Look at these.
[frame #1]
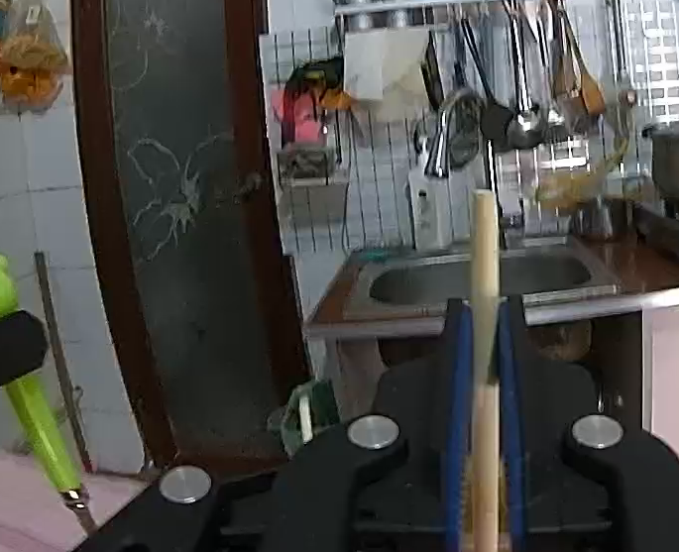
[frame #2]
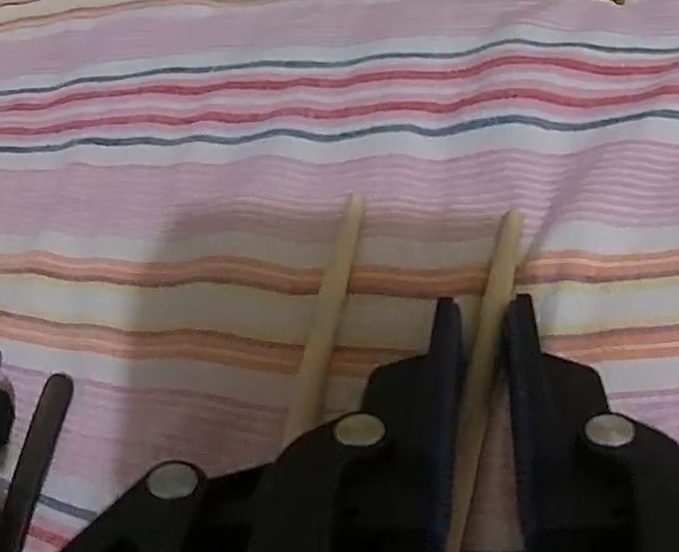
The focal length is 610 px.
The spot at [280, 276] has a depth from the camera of 15 centimeters.
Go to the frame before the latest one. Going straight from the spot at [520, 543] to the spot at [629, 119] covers 157 centimeters.
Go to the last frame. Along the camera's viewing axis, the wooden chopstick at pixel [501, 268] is 13 centimeters out.
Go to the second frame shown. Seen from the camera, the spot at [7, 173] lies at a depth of 19 centimeters.
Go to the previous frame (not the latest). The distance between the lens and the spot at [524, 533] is 7 centimeters.
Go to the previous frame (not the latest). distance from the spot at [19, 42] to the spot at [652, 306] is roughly 177 centimeters
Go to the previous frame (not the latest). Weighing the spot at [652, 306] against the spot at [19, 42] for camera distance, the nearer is the spot at [652, 306].
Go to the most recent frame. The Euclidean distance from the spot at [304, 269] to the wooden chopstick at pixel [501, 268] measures 5 centimeters.
